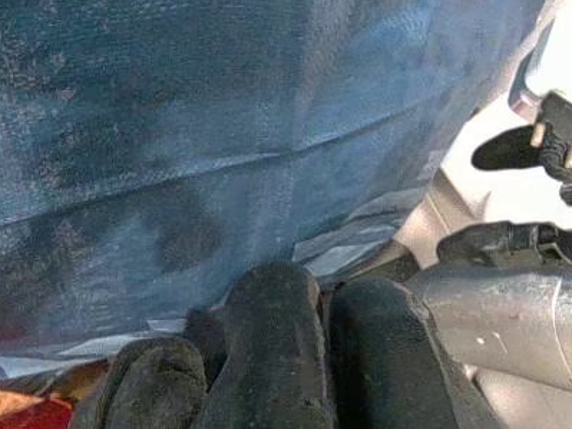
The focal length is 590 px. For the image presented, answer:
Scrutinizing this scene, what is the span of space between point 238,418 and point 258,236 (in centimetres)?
36.2

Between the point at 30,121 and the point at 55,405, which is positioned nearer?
the point at 30,121

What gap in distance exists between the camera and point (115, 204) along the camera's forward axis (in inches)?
12.24

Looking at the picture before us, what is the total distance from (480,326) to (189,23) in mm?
247

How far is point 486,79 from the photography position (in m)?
0.450

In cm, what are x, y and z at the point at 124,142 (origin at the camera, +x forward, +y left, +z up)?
(27.3, 7.6, 3.3)

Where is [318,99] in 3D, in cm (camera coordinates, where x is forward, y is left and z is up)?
(32.4, -1.8, 6.3)

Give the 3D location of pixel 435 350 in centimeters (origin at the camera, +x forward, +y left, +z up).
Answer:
(7.1, -1.8, -1.7)

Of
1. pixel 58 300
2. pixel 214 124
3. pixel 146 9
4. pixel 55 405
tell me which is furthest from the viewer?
pixel 55 405

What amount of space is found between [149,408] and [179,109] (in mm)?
198

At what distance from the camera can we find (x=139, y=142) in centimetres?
27.8

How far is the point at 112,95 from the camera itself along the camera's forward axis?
0.244 m

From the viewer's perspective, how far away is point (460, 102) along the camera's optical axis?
443 millimetres

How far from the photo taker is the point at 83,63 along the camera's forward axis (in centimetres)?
22.3

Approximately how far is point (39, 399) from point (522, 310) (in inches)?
20.71

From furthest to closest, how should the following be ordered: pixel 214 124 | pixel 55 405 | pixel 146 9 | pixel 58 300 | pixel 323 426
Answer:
1. pixel 55 405
2. pixel 58 300
3. pixel 214 124
4. pixel 146 9
5. pixel 323 426

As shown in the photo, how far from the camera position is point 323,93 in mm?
322

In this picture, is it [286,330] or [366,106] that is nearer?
[286,330]

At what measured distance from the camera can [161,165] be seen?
0.300 metres

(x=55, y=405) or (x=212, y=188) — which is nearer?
(x=212, y=188)

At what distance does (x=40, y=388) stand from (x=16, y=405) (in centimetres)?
2.8

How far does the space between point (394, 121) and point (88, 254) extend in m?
0.216

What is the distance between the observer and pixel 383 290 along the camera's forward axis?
83 mm
